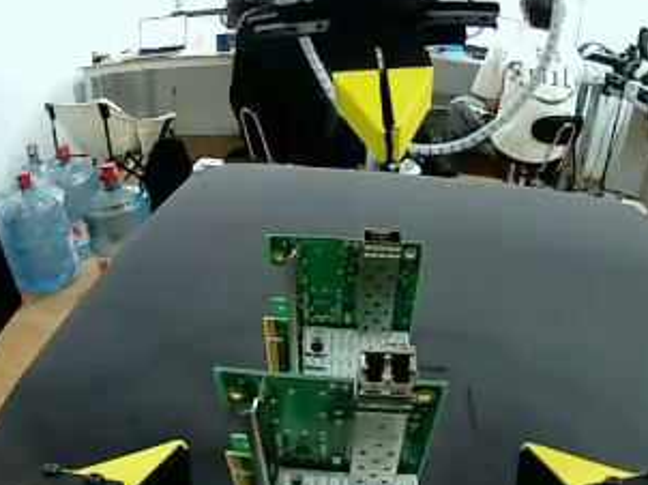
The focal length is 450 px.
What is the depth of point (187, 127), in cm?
302.8
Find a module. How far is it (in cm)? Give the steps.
Location: (333, 445)
Edges: (222, 394), (443, 394)
Span in pixels = 443 - 222 = 221 px
Real span ~ 6.4 cm
Distance = focal length * real span / span in pixels = 450 * 6.4 / 221 = 13.0 cm
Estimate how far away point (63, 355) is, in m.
0.315
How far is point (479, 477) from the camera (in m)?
0.254
